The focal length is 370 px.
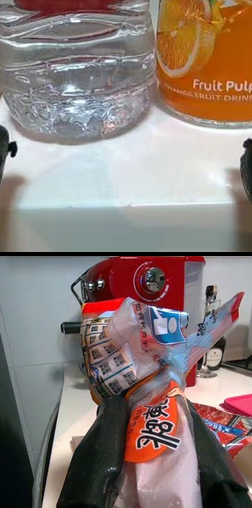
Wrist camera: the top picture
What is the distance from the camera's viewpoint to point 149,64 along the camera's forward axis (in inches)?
5.85

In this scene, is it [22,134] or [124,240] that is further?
[22,134]

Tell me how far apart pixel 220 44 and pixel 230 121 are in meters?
0.031

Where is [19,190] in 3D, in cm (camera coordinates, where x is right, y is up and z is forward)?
(-3.5, -2.1, 12.0)

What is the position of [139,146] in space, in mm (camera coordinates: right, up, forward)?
(5, -8, 144)

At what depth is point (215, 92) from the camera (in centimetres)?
14.4

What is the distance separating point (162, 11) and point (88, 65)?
0.039m

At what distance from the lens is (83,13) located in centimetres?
12.7

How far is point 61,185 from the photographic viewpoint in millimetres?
123

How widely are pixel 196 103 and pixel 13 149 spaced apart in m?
0.073

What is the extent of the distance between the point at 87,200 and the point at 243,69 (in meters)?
0.074

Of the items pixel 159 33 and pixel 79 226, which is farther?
pixel 159 33

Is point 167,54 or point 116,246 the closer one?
point 116,246

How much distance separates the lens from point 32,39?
0.130 meters

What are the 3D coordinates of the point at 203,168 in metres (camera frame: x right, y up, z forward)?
(0.026, -0.014, 0.128)

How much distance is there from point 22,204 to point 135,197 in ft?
0.114

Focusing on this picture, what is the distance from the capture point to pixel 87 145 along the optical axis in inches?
5.79

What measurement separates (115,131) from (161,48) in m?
0.039

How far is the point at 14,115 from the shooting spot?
0.148 m

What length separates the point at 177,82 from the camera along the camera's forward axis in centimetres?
15.1

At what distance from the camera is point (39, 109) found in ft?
0.455
